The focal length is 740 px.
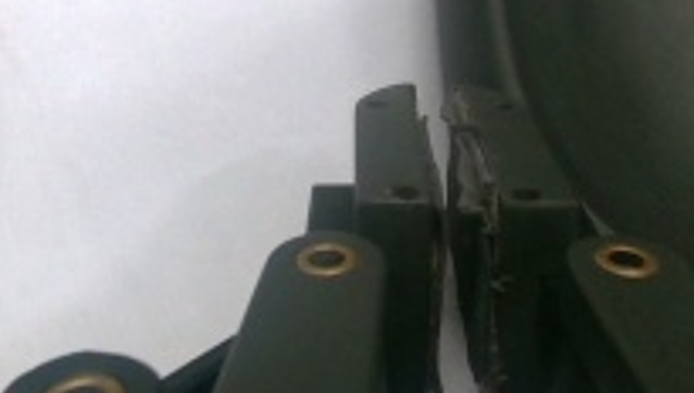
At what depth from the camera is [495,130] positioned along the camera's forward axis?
9.6 centimetres

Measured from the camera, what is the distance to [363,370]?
6.1 cm

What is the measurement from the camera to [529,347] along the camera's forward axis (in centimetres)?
8.3

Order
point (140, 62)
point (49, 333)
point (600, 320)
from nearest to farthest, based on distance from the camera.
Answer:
point (600, 320), point (49, 333), point (140, 62)

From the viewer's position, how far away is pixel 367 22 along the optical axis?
149 mm

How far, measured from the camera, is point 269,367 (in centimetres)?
6.2

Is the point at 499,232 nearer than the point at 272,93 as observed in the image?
Yes

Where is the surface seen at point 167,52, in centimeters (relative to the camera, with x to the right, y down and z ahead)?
(-3.6, -2.9, 14.8)

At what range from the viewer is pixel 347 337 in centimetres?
6.5

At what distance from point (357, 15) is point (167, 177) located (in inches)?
1.98

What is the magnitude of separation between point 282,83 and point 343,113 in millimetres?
14

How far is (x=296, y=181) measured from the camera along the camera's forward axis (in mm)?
135

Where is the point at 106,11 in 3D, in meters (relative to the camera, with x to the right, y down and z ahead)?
(-0.050, -0.038, 0.153)

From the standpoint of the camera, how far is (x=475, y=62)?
0.438ft

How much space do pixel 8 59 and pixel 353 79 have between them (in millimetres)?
70

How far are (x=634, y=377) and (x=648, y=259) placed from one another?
0.018 metres

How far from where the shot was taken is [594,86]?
0.136 meters

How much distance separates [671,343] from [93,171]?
10.7cm

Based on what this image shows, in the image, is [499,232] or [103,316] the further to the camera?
[103,316]

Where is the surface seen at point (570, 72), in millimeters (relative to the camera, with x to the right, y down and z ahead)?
(43, -24, 137)

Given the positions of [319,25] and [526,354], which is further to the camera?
[319,25]

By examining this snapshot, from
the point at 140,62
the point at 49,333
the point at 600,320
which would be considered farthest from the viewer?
the point at 140,62

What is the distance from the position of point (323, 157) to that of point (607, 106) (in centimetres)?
5.4
